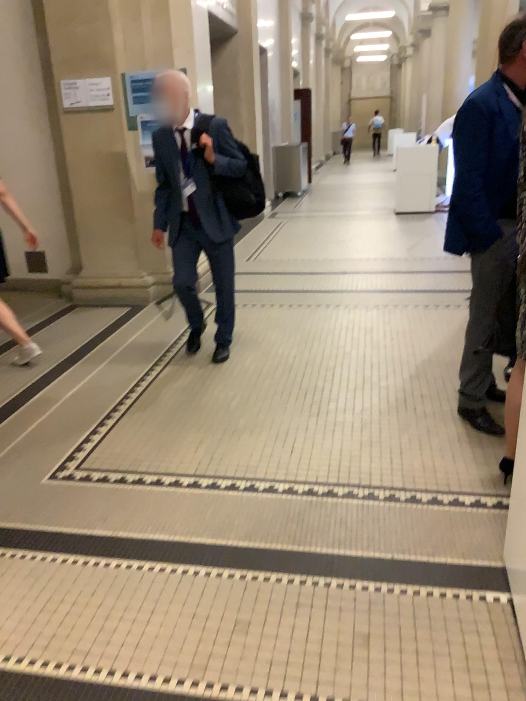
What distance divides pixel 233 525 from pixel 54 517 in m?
0.71

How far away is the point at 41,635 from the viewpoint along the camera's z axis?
1.74 m

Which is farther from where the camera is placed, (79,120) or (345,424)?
(79,120)

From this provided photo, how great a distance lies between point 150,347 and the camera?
4.02 meters

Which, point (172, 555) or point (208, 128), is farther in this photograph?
point (208, 128)

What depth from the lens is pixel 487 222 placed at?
8.32 ft

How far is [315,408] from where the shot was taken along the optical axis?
3090 millimetres

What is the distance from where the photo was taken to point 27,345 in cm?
402

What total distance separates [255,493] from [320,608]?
0.68m

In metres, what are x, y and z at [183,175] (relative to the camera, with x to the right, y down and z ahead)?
(-0.45, -0.97, 3.38)

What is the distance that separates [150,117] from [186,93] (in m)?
1.07

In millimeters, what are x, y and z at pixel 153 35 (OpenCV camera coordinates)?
(-861, -2441, 4656)

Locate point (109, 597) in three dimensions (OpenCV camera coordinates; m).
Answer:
(-0.49, 0.82, 1.89)

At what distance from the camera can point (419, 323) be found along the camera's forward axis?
4.33 m

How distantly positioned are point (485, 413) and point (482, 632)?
1276mm

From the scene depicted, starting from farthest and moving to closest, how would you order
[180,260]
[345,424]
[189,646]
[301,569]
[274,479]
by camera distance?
[180,260]
[345,424]
[274,479]
[301,569]
[189,646]

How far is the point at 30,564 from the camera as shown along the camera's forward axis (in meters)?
2.06

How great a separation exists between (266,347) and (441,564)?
7.11 ft

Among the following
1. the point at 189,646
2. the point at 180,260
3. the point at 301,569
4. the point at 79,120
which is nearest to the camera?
the point at 189,646

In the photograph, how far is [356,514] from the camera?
224 centimetres

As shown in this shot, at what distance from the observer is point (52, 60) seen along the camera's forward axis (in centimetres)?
467

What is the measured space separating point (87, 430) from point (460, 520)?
181 cm

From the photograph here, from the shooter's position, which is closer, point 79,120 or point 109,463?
point 109,463
